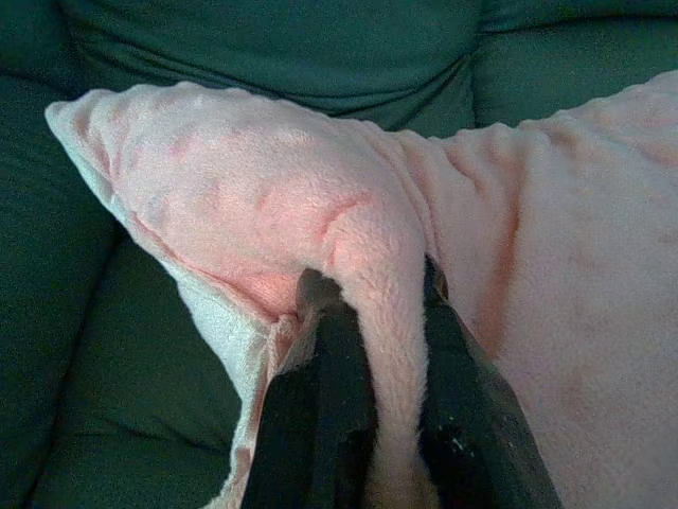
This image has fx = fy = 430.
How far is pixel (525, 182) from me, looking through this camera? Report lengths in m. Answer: Looks like 0.137 m.
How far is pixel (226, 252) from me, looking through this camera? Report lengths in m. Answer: Looks like 0.108 m.
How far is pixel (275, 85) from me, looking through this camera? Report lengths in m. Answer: Looks like 0.476 m.
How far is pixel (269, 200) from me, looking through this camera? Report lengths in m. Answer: Looks like 0.092 m.
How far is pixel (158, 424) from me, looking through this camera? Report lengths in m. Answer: Looks like 0.347 m.
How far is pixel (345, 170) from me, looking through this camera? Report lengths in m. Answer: Looks like 0.085 m.
